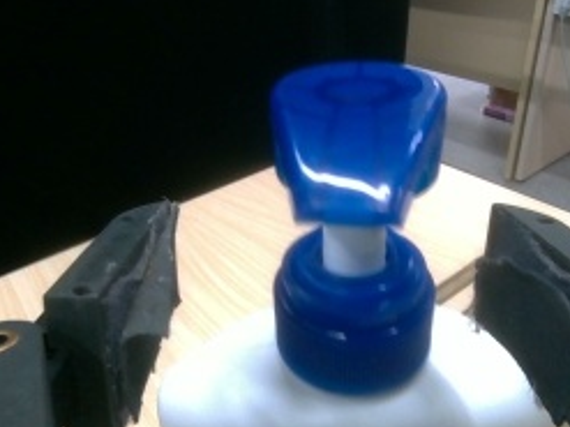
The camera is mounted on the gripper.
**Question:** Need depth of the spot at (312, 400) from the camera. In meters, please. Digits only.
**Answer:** 0.11

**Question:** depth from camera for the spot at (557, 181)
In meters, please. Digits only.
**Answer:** 1.76

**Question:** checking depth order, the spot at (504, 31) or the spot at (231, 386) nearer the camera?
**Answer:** spot at (231, 386)

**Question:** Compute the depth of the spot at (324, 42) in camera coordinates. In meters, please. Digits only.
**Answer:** 1.45

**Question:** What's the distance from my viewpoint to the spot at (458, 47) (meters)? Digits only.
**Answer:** 1.72

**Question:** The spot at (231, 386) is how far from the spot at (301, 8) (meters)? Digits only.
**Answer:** 1.47

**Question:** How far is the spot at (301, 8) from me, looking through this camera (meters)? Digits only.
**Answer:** 1.44

